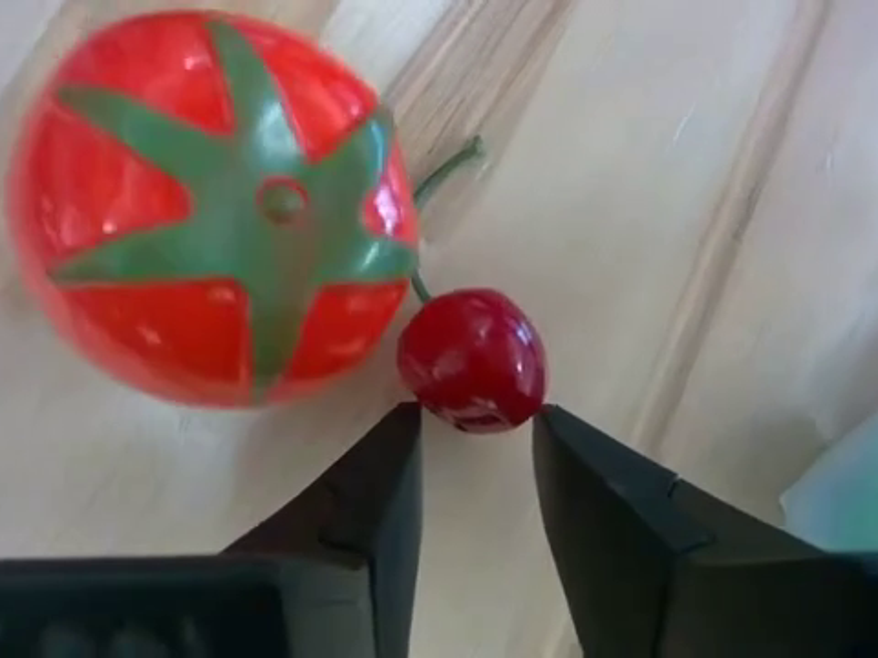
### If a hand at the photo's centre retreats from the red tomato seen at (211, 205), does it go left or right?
Right

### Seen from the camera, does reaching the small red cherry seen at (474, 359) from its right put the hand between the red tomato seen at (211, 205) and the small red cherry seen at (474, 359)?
No

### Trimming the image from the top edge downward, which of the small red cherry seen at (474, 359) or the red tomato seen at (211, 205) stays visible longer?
The small red cherry

